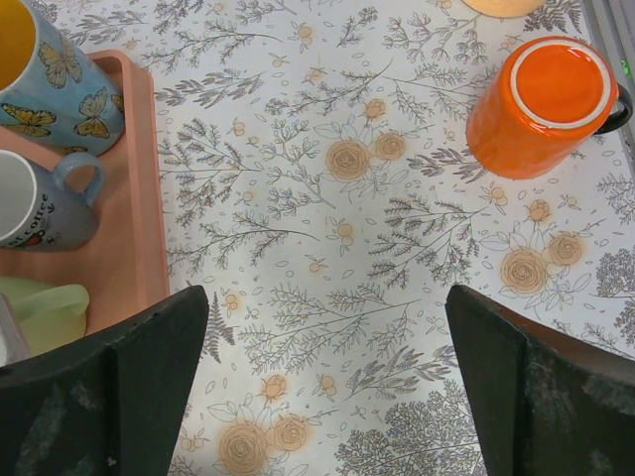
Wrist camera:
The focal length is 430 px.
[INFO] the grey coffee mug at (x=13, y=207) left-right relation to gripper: left
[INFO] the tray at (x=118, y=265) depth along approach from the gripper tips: 142 millimeters
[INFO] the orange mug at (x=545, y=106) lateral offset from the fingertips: right by 155 millimeters
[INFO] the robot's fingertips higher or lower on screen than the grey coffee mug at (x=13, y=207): lower
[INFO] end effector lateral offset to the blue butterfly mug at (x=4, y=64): left by 248 millimeters
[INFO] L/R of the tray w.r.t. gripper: left
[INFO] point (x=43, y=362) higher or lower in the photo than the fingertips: lower
